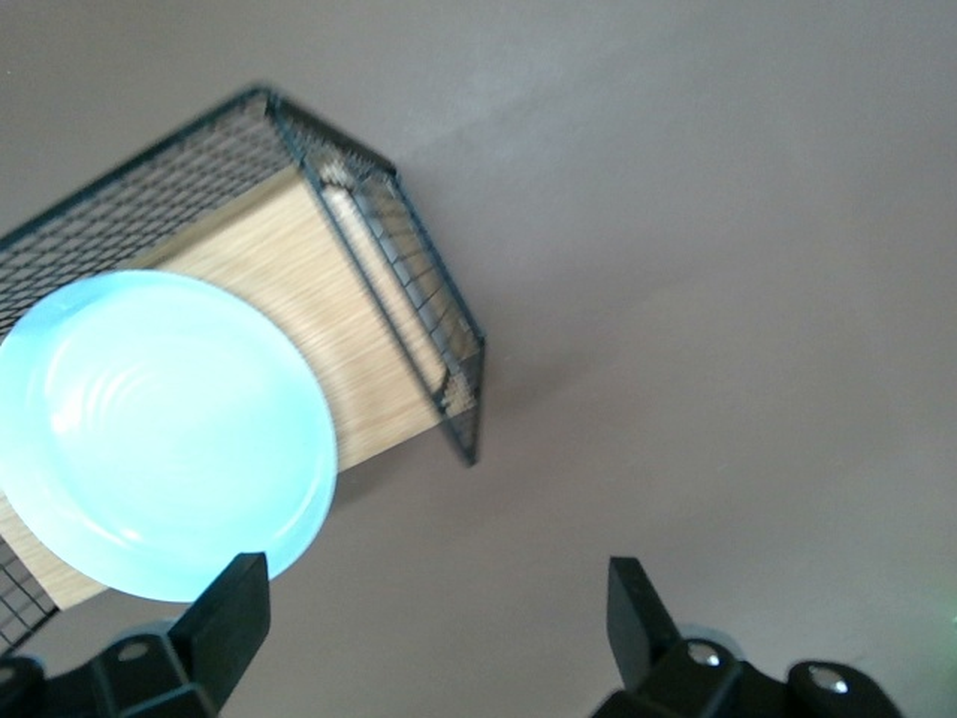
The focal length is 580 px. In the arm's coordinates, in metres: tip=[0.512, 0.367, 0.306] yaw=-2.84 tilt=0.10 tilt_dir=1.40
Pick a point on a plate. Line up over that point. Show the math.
Plate: at (168, 434)
Where the gripper would land: (480, 370)
Offset right in the image ≈ -0.166 m
Offset up in the image ≈ -0.010 m
Image right, in the arm's axes = (cos(yaw), sin(yaw)) = (cos(-2.84), sin(-2.84)) = (-0.955, -0.297)
Image up, in the arm's axes = (-sin(yaw), cos(yaw)) = (0.297, -0.955)
Move = offset right * image right + offset up * image up = -0.166 * (-0.955, -0.297) + (-0.010) * (0.297, -0.955) = (0.156, 0.059) m
Goal = tip + move = (0.512, 0.367) + (0.156, 0.059) = (0.668, 0.426) m
Length of the move = sqrt(0.156^2 + 0.059^2) = 0.167 m
Lined up before moving (within 0.02 m)? 0.167 >= 0.02, so no
